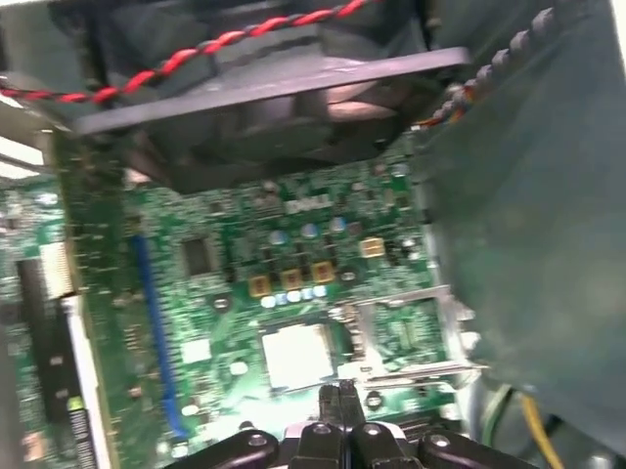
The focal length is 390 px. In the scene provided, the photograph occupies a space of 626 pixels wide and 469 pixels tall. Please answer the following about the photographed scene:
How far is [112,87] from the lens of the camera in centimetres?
8.8

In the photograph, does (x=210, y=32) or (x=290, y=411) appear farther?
(x=290, y=411)

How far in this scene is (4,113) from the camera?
0.442 feet

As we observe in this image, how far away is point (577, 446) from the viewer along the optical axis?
246mm

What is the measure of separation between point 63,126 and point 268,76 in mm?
115

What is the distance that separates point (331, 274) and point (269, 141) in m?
0.112

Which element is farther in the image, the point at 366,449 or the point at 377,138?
the point at 377,138

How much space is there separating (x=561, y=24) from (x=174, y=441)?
0.256m

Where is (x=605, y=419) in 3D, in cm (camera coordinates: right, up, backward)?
(9.5, -5.8, -12.4)

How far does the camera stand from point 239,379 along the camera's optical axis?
0.732ft

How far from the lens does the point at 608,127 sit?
0.101m

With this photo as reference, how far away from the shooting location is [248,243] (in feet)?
0.740

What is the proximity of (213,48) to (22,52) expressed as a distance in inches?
1.99

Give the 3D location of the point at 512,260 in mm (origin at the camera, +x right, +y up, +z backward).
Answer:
(82, -9, -159)

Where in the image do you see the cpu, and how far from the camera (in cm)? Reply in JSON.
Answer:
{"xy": [298, 355], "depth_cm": 22.2}

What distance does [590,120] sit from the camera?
0.107 meters

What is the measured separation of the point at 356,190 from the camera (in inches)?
8.97

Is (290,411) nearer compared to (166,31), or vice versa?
(166,31)
